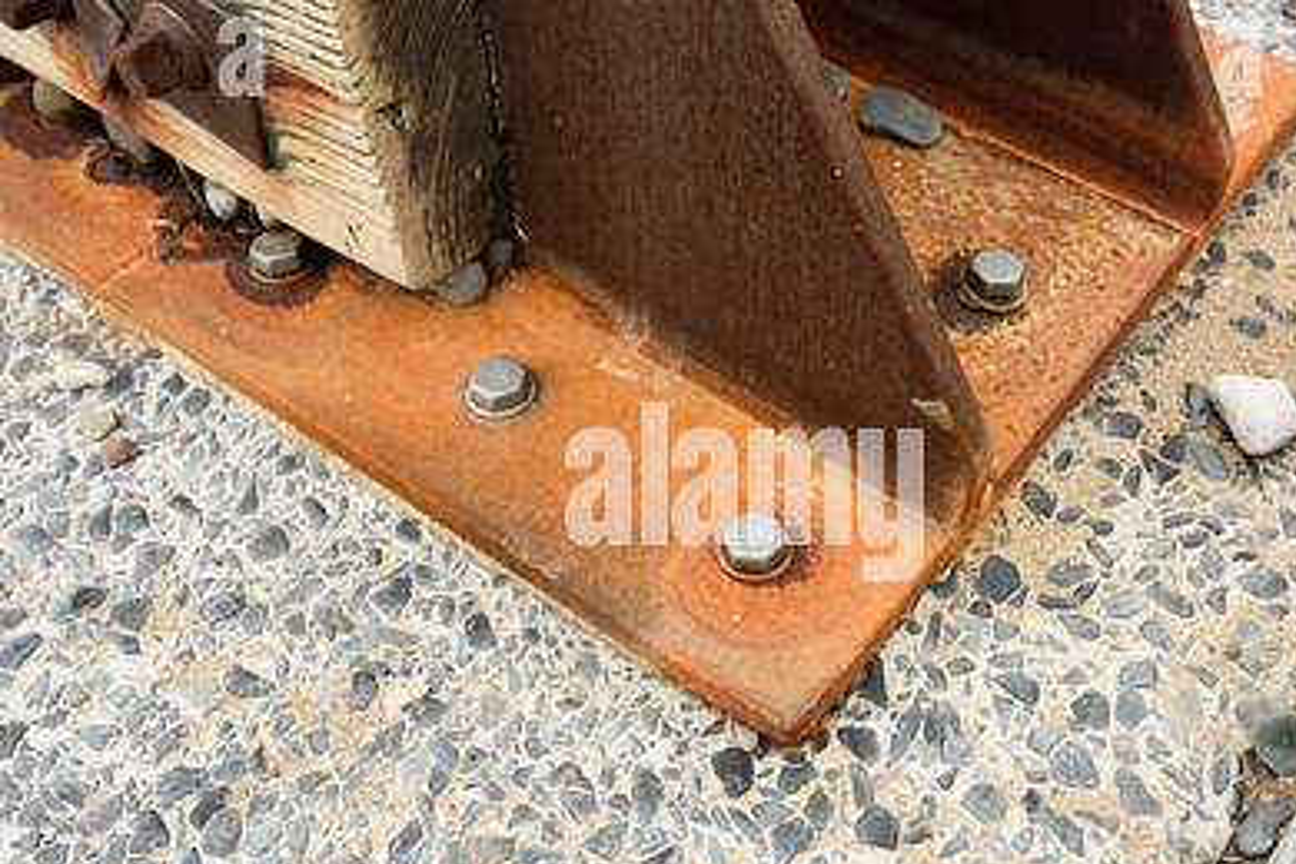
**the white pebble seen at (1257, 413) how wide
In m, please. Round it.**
0.03

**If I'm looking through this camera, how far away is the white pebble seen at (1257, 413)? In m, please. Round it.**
0.90

